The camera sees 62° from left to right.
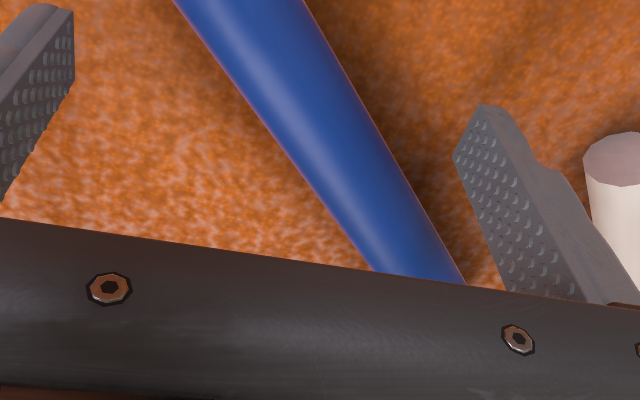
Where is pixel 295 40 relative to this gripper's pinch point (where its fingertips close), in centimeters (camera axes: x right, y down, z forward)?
(0.4, -0.9, -1.8)

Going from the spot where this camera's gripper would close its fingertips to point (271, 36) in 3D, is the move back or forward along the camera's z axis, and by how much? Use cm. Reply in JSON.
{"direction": "back", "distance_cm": 2.1}

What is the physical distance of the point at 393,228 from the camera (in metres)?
0.171

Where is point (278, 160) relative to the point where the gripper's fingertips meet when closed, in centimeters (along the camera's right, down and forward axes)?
(-0.5, 1.7, 3.7)

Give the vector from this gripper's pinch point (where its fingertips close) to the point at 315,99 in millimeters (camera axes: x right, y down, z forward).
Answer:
(9, 4, -9)

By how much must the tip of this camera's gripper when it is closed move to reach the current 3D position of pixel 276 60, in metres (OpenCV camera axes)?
(-0.001, -0.004, -0.018)

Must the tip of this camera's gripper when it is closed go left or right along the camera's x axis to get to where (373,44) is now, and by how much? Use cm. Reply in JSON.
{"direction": "right", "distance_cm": 2.6}

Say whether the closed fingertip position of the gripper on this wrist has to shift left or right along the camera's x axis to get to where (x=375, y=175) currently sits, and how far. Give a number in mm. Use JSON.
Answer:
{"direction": "right", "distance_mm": 27}

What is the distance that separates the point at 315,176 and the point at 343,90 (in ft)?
0.089

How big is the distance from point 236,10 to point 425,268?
108 millimetres

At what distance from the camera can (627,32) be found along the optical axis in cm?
15.9

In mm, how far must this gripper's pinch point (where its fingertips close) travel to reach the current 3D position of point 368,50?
30

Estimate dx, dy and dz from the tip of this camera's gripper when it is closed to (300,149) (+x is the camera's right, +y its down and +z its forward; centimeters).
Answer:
(0.4, 1.6, 0.2)

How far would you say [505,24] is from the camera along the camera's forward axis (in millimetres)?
156

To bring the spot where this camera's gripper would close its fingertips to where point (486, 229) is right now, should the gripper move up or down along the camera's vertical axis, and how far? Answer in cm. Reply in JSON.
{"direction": "down", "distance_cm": 3.8}

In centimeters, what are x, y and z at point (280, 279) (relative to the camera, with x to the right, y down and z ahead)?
(-0.5, 1.0, 6.6)

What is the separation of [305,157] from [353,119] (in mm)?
17

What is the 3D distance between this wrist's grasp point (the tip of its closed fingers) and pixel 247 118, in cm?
2.9

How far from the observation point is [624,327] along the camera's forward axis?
3.00 inches

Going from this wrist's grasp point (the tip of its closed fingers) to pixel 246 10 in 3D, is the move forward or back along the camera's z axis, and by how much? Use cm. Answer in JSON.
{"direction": "back", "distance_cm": 2.6}
